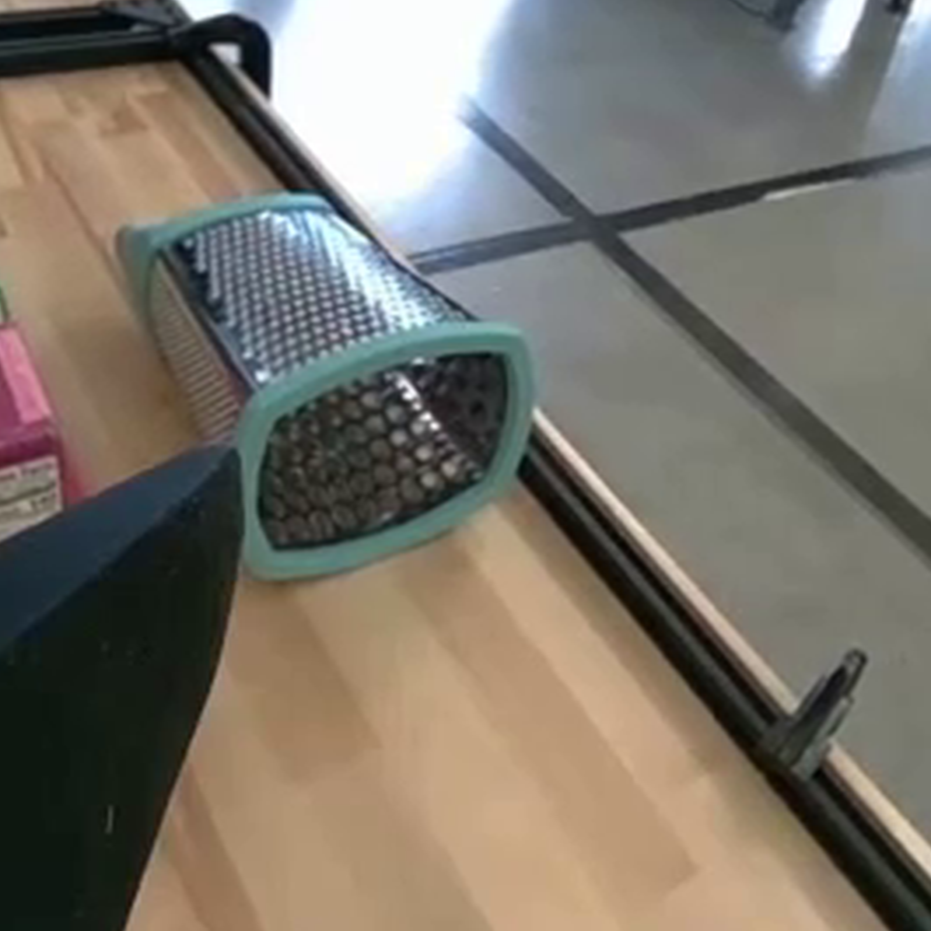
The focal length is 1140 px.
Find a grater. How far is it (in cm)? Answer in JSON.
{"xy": [302, 334], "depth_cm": 51.1}
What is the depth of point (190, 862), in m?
0.43
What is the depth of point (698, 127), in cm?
289.0
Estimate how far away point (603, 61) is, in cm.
308.3
